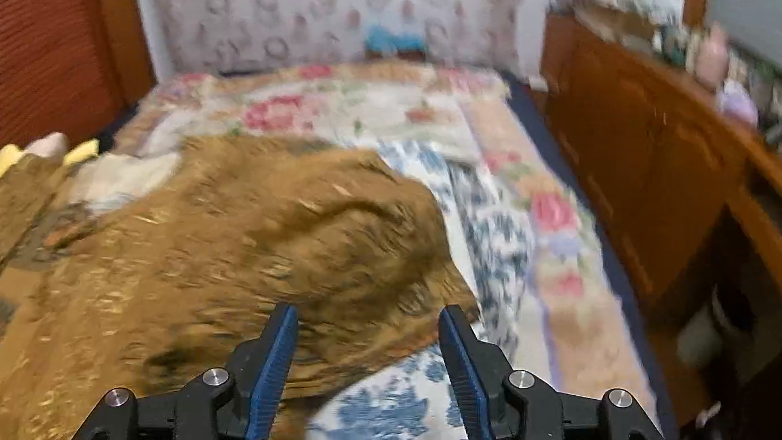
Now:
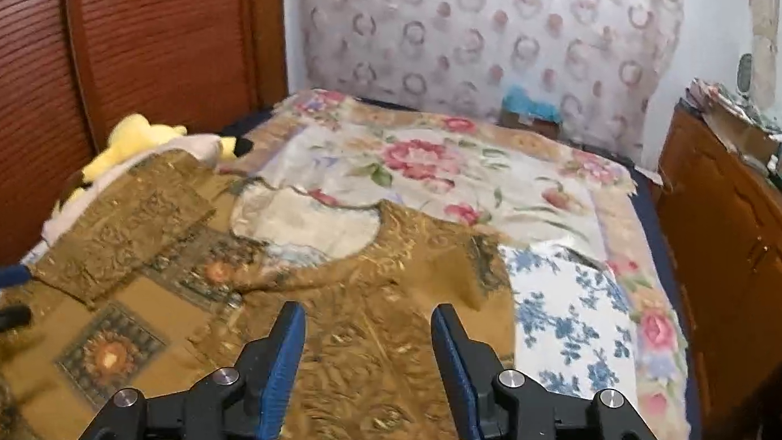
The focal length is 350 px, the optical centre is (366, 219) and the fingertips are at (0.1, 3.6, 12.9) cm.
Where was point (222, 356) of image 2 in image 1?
[50, 302]
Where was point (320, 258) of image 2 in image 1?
[126, 199]
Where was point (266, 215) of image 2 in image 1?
[92, 182]
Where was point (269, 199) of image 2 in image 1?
[95, 169]
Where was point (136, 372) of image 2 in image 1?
[1, 340]
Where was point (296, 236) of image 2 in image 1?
[112, 189]
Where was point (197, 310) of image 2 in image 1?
[37, 273]
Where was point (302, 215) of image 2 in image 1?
[118, 172]
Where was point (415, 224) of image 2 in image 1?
[215, 148]
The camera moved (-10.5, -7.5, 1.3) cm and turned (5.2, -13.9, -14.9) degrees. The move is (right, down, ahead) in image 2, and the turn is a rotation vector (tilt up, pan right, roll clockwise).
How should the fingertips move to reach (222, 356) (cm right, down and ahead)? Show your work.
In image 1: (50, 302)
Lens distortion: too large to triangulate
Depth ≈ 22.6 cm
Right of the camera ≈ -10.5 cm
Down from the camera ≈ 10.0 cm
Offset = (right, down, depth) − fingertips = (-10.5, 10.0, 22.6) − (0.1, 3.6, 12.9) = (-10.6, 6.4, 9.7) cm
Between the fingers? no
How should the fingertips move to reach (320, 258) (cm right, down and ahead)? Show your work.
In image 1: (126, 199)
Lens distortion: too large to triangulate
Depth ≈ 31.1 cm
Right of the camera = (x − centre x) × depth ÷ focal length = (320 − 366) × 31.1 ÷ 350 = -4.1 cm
Down from the camera = (y − centre y) × depth ÷ focal length = (258 − 219) × 31.1 ÷ 350 = 3.5 cm
Offset = (right, down, depth) − fingertips = (-4.1, 3.5, 31.1) − (0.1, 3.6, 12.9) = (-4.2, -0.1, 18.2) cm
Between the fingers? no
